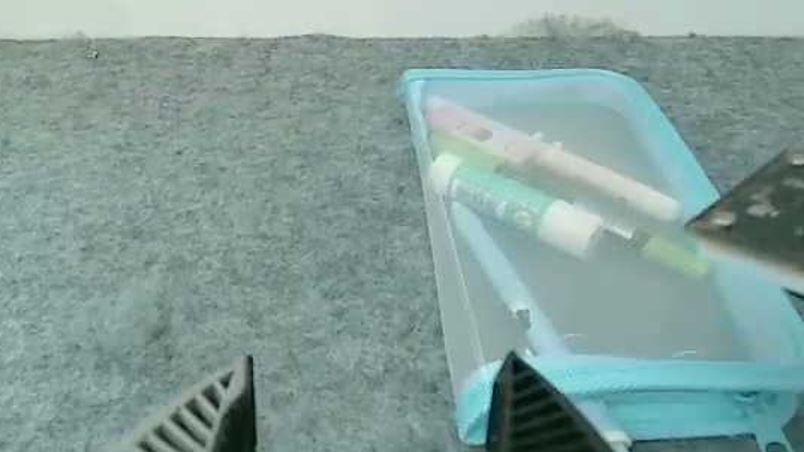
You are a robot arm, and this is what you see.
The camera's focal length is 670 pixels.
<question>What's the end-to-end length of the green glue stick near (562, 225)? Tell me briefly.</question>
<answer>About 8.0 centimetres.</answer>
